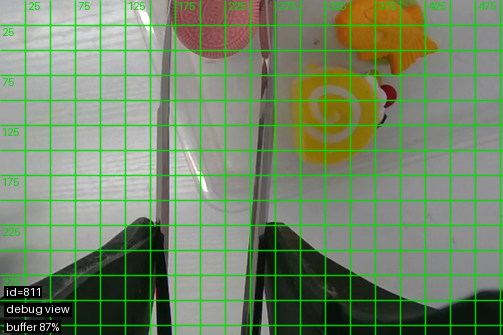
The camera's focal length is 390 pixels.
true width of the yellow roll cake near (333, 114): 5.3 centimeters
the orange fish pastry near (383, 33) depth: 22.7 centimeters
